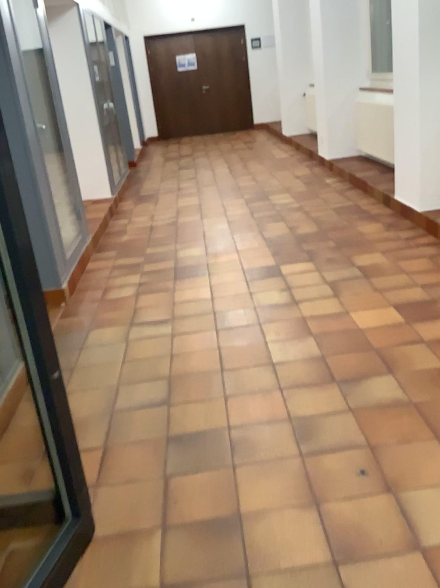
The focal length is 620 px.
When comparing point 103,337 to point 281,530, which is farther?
point 103,337

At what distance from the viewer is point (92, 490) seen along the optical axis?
2.17 meters

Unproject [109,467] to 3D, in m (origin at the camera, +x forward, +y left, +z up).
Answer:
(2.29, 0.41, -0.64)

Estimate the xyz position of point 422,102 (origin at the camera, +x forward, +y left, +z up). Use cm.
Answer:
(456, -151, 143)

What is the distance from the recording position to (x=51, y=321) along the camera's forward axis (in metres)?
3.83

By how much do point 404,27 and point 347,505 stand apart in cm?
393

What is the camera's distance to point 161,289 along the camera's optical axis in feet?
13.5

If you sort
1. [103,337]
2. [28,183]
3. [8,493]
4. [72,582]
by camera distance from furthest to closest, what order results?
[28,183] > [103,337] > [8,493] > [72,582]

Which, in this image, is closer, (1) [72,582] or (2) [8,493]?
(1) [72,582]

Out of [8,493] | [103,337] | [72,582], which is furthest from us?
[103,337]

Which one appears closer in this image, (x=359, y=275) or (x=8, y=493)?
(x=8, y=493)

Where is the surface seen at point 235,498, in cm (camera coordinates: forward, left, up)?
(205, -5, -68)

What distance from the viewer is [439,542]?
176cm

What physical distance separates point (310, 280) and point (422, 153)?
61.9 inches

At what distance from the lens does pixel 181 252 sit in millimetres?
4816

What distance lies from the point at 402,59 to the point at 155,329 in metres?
3.01

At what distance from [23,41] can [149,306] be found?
1.84 m

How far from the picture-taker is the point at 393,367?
2.77m

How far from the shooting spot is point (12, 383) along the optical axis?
2.74m

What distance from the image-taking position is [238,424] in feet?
8.12

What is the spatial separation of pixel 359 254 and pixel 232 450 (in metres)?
2.35

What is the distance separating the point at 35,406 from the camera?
1775 mm

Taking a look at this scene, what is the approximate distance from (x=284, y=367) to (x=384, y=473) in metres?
0.91
